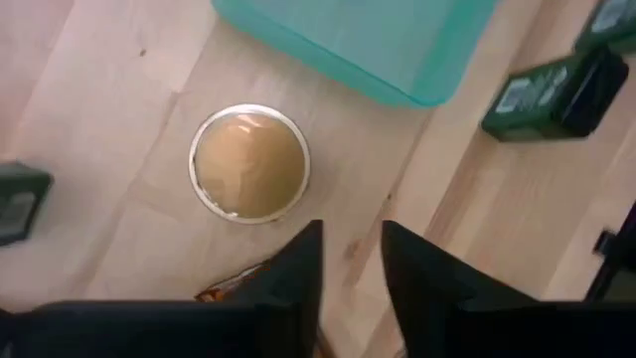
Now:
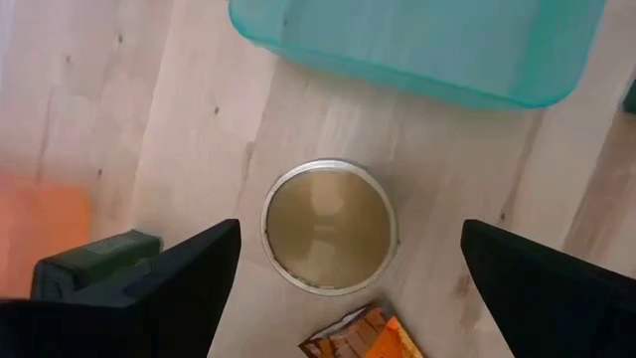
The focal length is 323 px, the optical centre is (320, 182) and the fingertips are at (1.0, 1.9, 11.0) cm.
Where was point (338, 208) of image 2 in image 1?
[264, 148]
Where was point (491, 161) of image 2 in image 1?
[387, 150]
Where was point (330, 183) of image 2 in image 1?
[260, 125]
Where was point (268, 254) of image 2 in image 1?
[192, 179]
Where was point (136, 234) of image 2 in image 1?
[22, 166]
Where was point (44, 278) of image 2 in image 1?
out of view
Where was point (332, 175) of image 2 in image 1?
[263, 119]
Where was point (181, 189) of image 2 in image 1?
[85, 126]
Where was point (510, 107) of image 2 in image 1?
[408, 104]
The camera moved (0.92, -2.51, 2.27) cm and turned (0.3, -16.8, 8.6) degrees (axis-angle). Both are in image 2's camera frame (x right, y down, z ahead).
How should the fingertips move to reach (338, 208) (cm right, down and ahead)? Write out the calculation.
In image 1: (264, 148)
Lens distortion: small
Without the rotation = (264, 148) rotated by (-0.3, 16.8, -8.6) degrees = (355, 152)
Shift in y = 152 - 208 = -56 px
Pixels from centre = 152 - 182 = -30 px
Depth = (focal length * move down - pixels from centre * move ahead) / shift = (323 * (-2.51) - (-30) * 2.27) / (-56) = (-810.73 - (-68.1)) / (-56) = -742.63 / (-56) = 13.3 cm
Right of the camera = (x - centre x) * depth / focal length = (338 - 320) * 13.3 / 323 = 0.7 cm
Down from the camera = (y - centre y) * depth / focal length = (208 - 182) * 13.3 / 323 = 1.1 cm
Offset = (right, down, depth) - fingertips = (0.7, 1.1, 13.3) - (1.0, 1.9, 11.0) = (-0.3, -0.8, 2.3) cm
Between the fingers? no
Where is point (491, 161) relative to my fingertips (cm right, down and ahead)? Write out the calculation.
In image 1: (387, 150)
Lens distortion: small
Without the rotation = (387, 150) rotated by (-0.3, 16.8, -8.6) degrees = (489, 130)
Shift in y = 130 - 161 = -31 px
Pixels from centre = 130 - 182 = -52 px
Depth = (focal length * move down - pixels from centre * move ahead) / shift = (323 * (-2.51) - (-52) * 2.27) / (-31) = (-810.73 - (-118.04)) / (-31) = -692.69 / (-31) = 22.3 cm
Right of the camera = (x - centre x) * depth / focal length = (491 - 320) * 22.3 / 323 = 11.8 cm
Down from the camera = (y - centre y) * depth / focal length = (161 - 182) * 22.3 / 323 = -1.4 cm
Offset = (right, down, depth) - fingertips = (11.8, -1.4, 22.3) - (1.0, 1.9, 11.0) = (10.8, -3.3, 11.3) cm
Between the fingers? no
